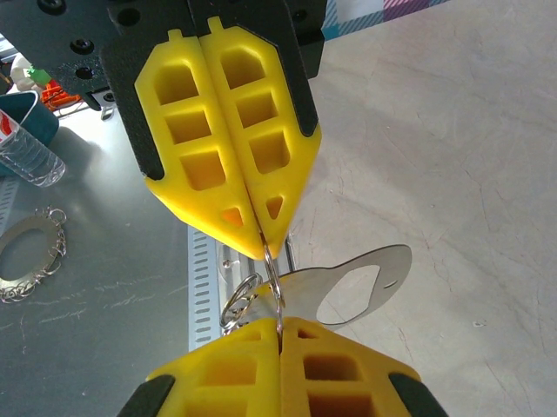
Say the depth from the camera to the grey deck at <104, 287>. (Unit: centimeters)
45.8 centimeters, roughly.
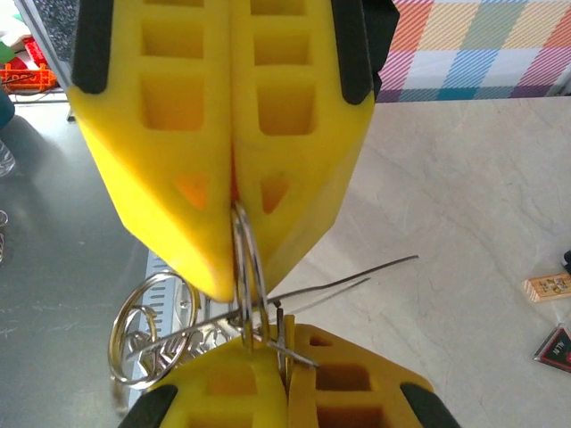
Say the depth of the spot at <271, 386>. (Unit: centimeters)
6.4 centimeters, roughly.
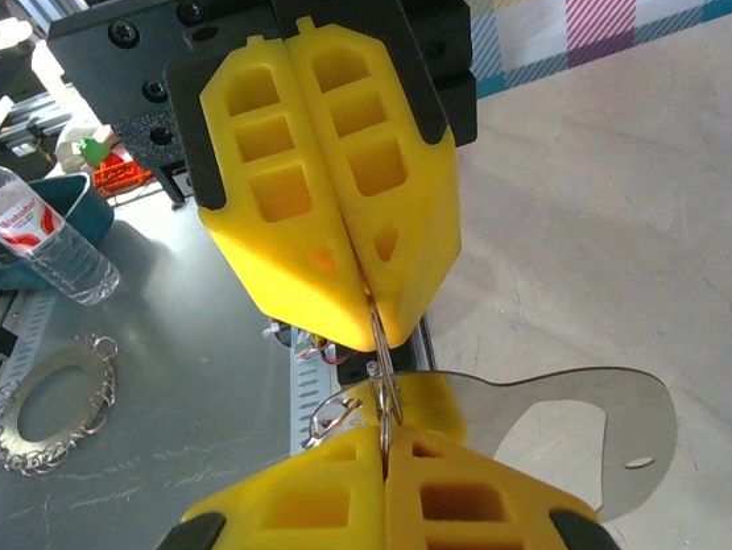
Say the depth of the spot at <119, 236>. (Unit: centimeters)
72.5 centimeters, roughly.
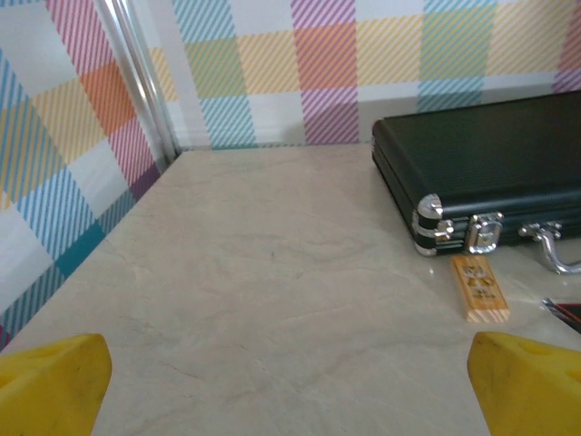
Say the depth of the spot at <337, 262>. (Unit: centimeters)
34.8 centimeters, roughly.
